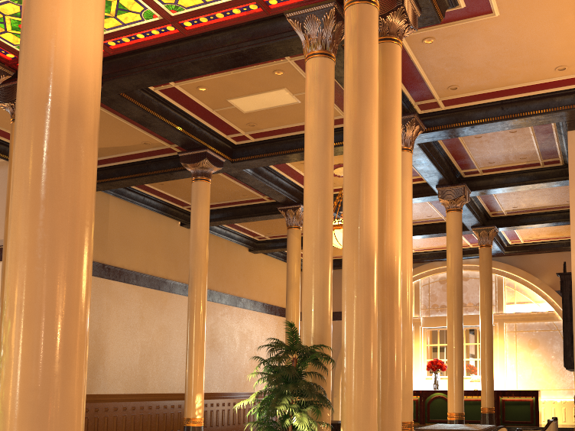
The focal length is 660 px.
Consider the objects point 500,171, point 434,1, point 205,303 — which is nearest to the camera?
point 434,1

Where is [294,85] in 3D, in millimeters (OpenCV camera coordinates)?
(101, -2017, 10917)

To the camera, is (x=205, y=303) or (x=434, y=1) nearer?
(x=434, y=1)

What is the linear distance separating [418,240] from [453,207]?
6.79 meters

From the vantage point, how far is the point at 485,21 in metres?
9.03

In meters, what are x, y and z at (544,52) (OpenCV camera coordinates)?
(3.63, -2.30, 9.73)

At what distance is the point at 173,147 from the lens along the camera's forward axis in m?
13.7

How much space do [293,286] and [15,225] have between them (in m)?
13.3

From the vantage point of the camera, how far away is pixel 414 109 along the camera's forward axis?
11.6 meters

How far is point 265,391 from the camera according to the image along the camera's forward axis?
6.36 meters

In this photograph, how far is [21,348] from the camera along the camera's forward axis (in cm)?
273

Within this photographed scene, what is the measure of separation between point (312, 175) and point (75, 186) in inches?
198

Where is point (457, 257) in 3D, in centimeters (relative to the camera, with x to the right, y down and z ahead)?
(374, 92, 1439)

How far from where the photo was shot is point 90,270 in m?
2.99

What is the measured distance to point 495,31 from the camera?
364 inches

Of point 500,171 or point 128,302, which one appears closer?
point 500,171

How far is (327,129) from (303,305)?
207cm

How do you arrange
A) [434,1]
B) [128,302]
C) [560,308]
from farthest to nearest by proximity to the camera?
[560,308] → [128,302] → [434,1]

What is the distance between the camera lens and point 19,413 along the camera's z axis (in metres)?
2.66

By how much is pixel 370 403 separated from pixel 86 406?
10248 mm

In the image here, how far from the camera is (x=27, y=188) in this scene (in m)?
2.91

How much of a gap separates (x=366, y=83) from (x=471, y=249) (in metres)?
16.5

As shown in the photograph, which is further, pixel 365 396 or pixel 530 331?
pixel 530 331
